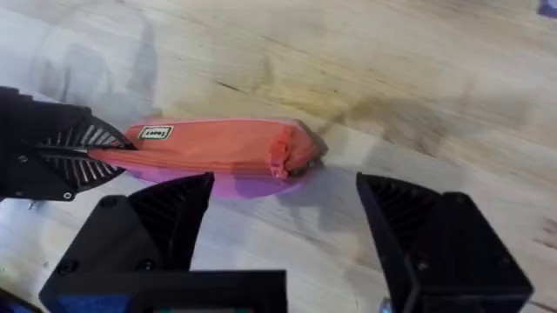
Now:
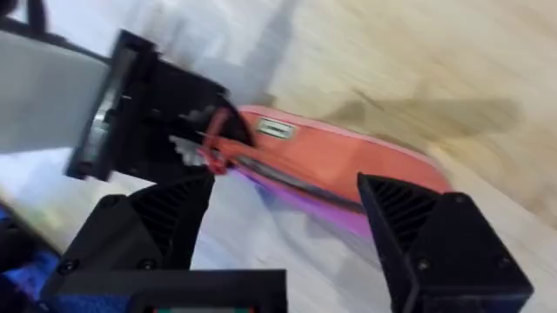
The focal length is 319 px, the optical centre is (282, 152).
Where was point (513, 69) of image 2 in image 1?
[329, 28]
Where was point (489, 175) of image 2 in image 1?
[342, 119]
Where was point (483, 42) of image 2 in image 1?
[299, 14]
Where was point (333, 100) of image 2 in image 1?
[203, 96]
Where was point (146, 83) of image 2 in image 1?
[4, 117]
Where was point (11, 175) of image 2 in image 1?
out of view
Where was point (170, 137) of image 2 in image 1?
[47, 159]
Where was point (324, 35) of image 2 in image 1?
[180, 47]
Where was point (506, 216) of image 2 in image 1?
[367, 149]
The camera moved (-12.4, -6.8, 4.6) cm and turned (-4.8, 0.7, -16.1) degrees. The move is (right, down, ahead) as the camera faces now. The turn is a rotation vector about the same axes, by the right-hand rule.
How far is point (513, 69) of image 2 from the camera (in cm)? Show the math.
Same point in image 1: (329, 28)
Lens distortion: small
Corrected for the turn = (329, 28) rotated by (4.8, -0.7, 16.1) degrees = (364, 15)
Shift in x = 364 − 513 = -149 px
Pixels from centre = 364 − 282 = 82 px
Depth = (focal length × move right − pixels from centre × move ahead) ÷ shift = (319 × (-12.4) − 82 × 4.6) ÷ (-149) = (-3955.6 − 377.2) ÷ (-149) = -4332.8 ÷ (-149) = 29.1 cm
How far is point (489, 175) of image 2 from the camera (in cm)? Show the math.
Same point in image 1: (342, 119)
Lens distortion: small
Corrected for the turn = (342, 119) rotated by (4.8, -0.7, 16.1) degrees = (349, 110)
Shift in x = 349 − 489 = -140 px
Pixels from centre = 349 − 282 = 67 px
Depth = (focal length × move right − pixels from centre × move ahead) ÷ shift = (319 × (-12.4) − 67 × 4.6) ÷ (-140) = (-3955.6 − 308.2) ÷ (-140) = -4263.8 ÷ (-140) = 30.5 cm
